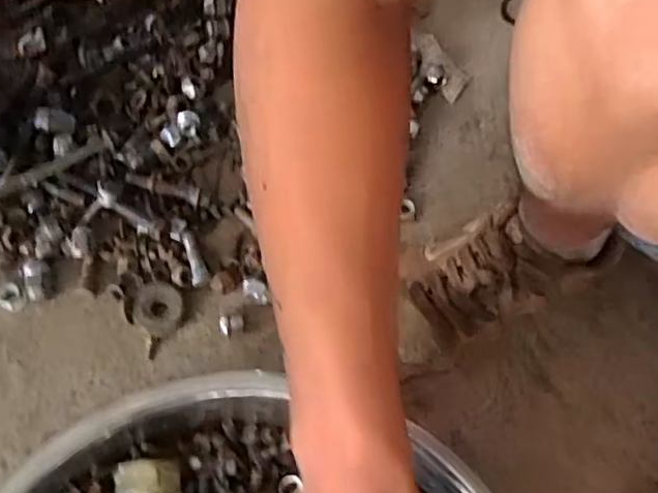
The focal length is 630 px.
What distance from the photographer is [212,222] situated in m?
0.56

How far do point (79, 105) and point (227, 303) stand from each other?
0.24 meters

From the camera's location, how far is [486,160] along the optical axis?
0.61m

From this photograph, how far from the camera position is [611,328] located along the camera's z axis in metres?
0.54

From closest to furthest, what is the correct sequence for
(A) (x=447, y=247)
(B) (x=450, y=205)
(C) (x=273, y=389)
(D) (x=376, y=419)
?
1. (D) (x=376, y=419)
2. (C) (x=273, y=389)
3. (A) (x=447, y=247)
4. (B) (x=450, y=205)

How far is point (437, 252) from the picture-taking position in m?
0.49

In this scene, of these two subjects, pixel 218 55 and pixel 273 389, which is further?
pixel 218 55

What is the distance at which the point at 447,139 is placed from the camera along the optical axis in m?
0.61

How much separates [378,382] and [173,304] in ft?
0.93

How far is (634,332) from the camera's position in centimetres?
54.1

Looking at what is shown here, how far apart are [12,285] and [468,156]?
1.375ft

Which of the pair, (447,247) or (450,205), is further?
(450,205)

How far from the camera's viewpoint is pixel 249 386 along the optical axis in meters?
0.38

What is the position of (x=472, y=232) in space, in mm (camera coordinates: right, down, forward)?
(108, -9, 493)

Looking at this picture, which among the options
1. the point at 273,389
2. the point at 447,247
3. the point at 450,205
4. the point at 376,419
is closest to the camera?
the point at 376,419

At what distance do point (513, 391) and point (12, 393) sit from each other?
15.98 inches

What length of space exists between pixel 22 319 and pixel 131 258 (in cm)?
10.3

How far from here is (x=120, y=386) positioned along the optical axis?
1.612ft

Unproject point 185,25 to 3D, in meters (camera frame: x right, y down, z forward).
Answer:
(-0.140, -0.210, 0.632)

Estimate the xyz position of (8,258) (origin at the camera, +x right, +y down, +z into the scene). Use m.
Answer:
(-0.272, 0.012, 0.525)

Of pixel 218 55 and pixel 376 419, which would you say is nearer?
pixel 376 419

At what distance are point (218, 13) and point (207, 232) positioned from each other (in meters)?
0.22

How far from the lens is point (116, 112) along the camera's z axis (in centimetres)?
58.9
